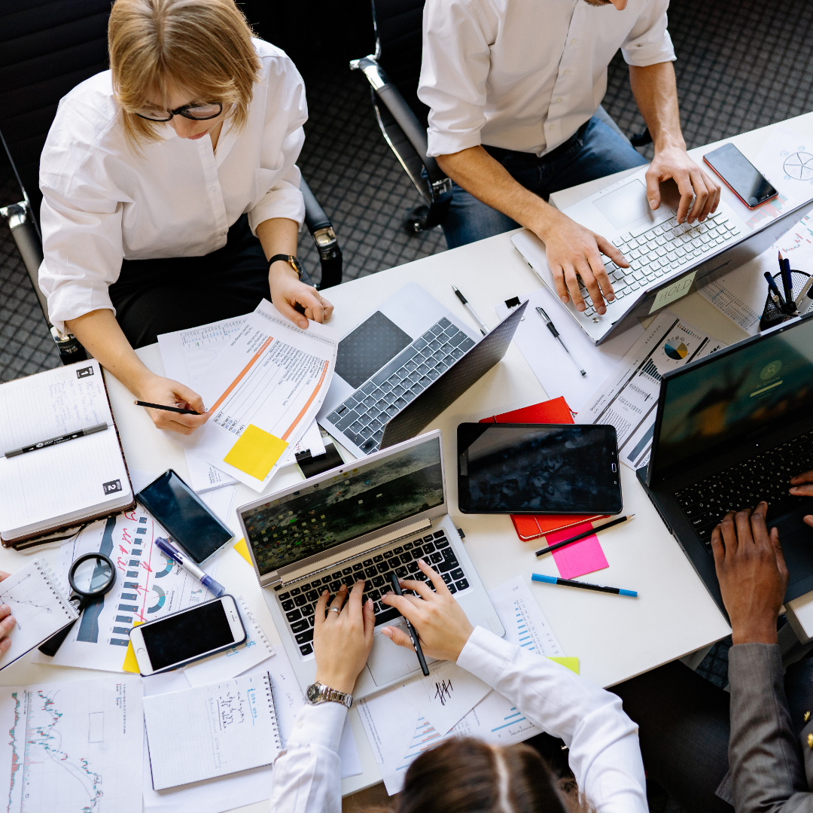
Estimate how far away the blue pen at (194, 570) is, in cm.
121.2
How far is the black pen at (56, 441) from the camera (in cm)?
127.2
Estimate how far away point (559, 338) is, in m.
1.442
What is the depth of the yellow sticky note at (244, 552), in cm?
123.9
